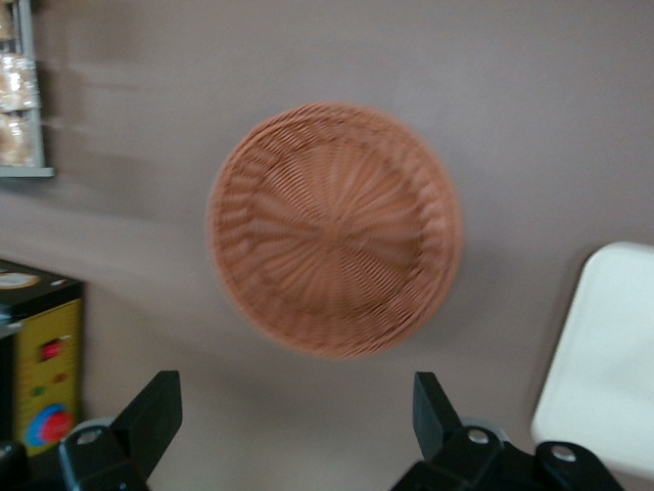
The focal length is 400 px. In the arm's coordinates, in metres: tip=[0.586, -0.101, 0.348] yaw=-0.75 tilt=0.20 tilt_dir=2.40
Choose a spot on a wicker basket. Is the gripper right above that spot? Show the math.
Wicker basket: pixel (334, 219)
Where the gripper would land: (373, 248)
Error right in the image: about -0.048 m
Error up in the image: about 0.035 m
Image right, in the arm's axes = (cos(yaw), sin(yaw)) = (cos(-0.75), sin(-0.75)) = (0.732, -0.682)
Image up, in the arm's axes = (-sin(yaw), cos(yaw)) = (0.682, 0.732)
Move = error right * image right + error up * image up = -0.048 * (0.732, -0.682) + 0.035 * (0.682, 0.732) = (-0.011, 0.058) m
New position = tip + move = (0.586, -0.101) + (-0.011, 0.058) = (0.575, -0.043) m
Distance to move = sqrt((-0.011)^2 + 0.058^2) = 0.059 m
Lined up (within 0.02 m)? 0.059 >= 0.02, so no
